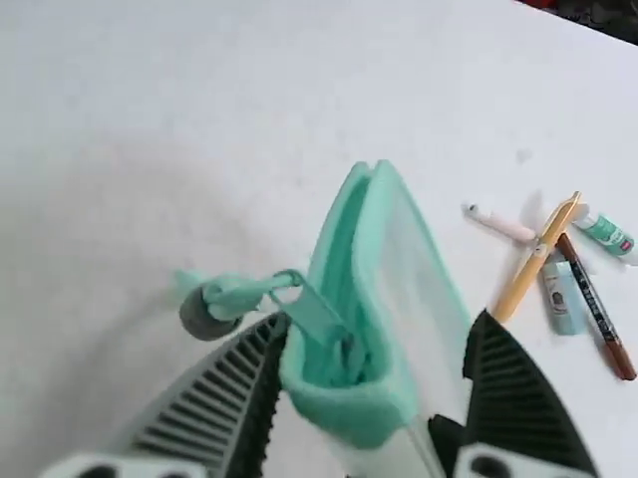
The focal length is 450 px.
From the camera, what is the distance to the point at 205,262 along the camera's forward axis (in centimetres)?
25.3

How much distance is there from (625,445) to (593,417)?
0.116 feet

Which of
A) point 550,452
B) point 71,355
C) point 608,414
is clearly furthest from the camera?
point 608,414

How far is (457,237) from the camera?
324 mm

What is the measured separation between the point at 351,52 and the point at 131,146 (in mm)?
173

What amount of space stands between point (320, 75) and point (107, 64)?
0.135m

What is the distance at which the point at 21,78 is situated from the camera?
0.795 feet

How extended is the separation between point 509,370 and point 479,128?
0.298 metres

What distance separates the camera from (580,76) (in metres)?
0.425

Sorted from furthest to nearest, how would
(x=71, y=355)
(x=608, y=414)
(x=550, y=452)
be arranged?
(x=608, y=414) > (x=71, y=355) > (x=550, y=452)

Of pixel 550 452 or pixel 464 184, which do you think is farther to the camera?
pixel 464 184

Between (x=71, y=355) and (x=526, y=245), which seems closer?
(x=71, y=355)

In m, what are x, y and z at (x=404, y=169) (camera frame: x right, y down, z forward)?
(0.060, -0.052, 0.321)

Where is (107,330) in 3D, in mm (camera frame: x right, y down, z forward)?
(-107, 44, 226)

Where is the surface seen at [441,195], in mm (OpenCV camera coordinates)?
(87, -34, 327)

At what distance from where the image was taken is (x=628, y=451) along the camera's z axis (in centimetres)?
32.7

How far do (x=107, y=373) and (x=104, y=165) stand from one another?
11.0 cm

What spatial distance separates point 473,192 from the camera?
0.339 meters

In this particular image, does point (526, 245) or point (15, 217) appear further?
point (526, 245)

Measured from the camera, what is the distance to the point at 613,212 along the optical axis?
0.391 m

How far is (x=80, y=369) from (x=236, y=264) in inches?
3.66

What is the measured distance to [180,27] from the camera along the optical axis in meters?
0.285

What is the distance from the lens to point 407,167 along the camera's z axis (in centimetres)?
32.3
